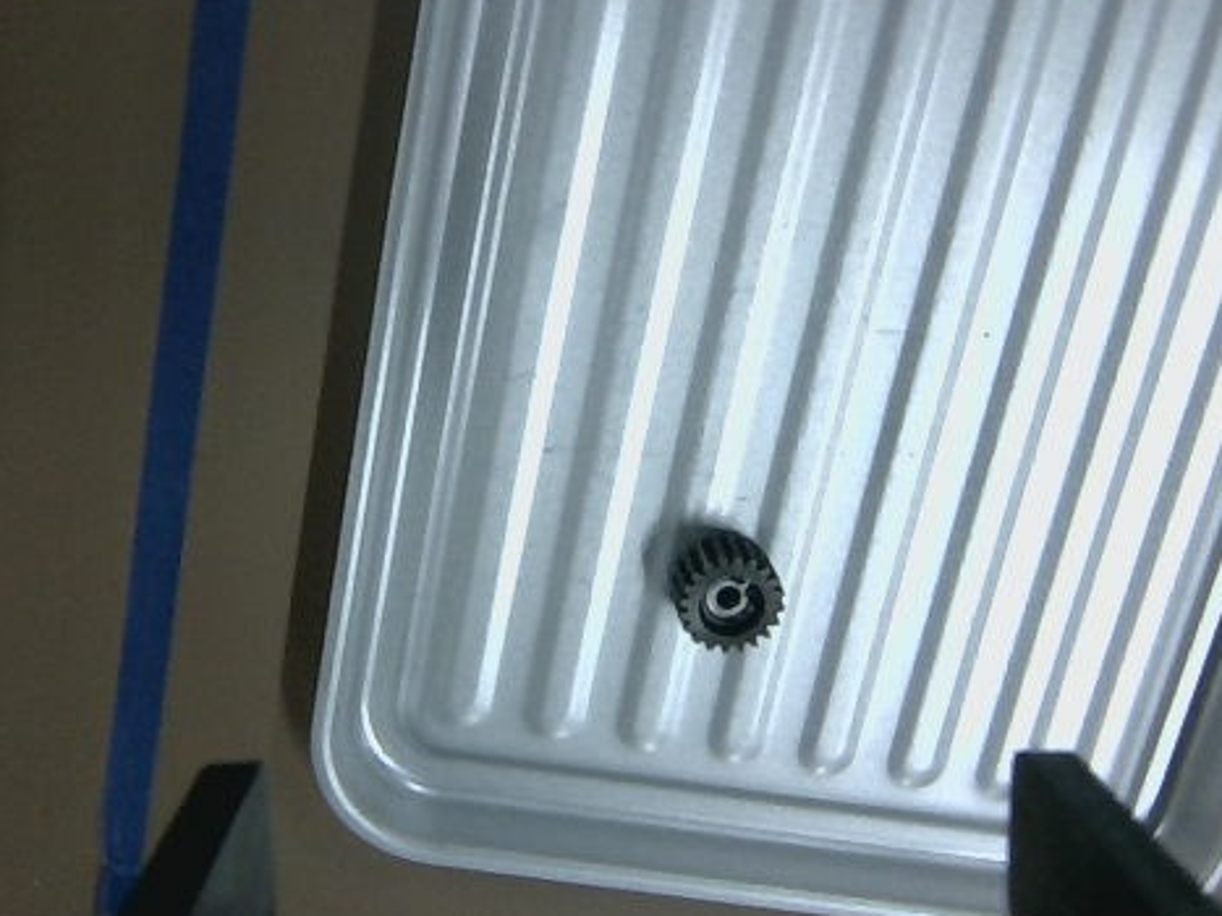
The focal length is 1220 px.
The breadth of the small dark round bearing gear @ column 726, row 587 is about 0.9 inches.
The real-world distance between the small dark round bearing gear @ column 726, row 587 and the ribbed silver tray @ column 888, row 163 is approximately 3.5 inches.
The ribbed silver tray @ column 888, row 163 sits 9.2 inches from the camera.
